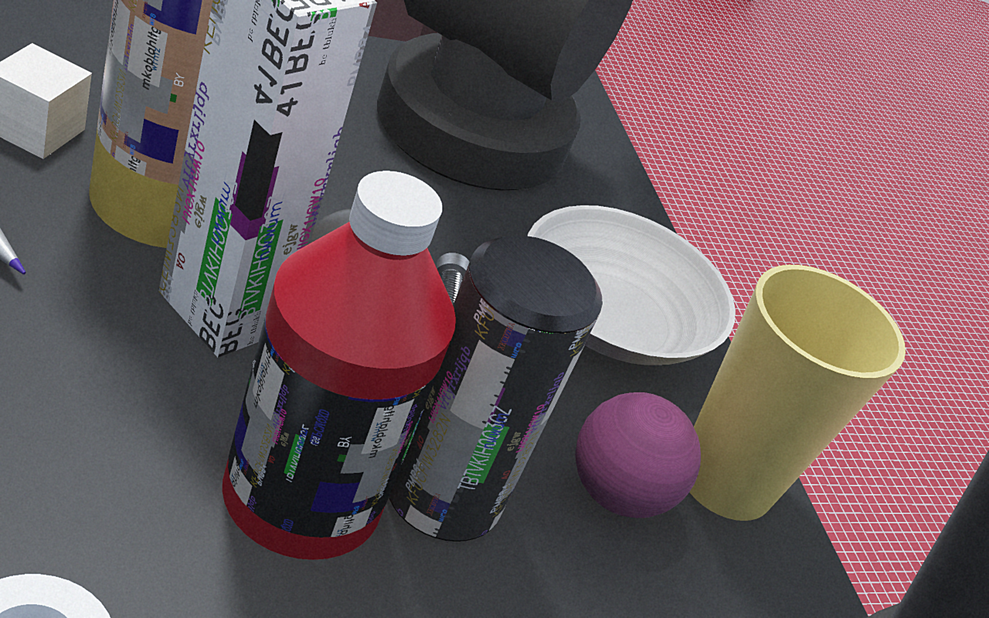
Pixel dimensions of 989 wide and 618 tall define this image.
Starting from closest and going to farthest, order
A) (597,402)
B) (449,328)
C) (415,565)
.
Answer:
(449,328) < (415,565) < (597,402)

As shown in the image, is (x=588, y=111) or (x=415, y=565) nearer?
(x=415, y=565)

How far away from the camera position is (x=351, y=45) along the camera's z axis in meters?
0.50

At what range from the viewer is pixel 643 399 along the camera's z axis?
1.860ft

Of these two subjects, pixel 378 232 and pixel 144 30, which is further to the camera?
pixel 144 30

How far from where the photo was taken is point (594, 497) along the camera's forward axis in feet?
1.87

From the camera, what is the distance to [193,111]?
53.5cm

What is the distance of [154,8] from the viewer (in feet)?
1.78

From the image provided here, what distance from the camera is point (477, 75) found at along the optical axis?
0.72m

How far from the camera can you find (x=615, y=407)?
565 millimetres

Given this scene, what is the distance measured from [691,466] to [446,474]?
0.12m

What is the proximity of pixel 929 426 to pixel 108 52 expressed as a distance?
1.76 metres

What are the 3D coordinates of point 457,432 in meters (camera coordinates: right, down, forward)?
(-0.015, 0.049, 0.500)

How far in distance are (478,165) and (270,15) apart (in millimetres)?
264

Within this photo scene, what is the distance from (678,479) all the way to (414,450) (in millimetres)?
120

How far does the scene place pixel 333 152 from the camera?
1.768ft

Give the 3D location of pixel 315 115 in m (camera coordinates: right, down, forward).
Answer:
(-0.072, -0.078, 0.514)
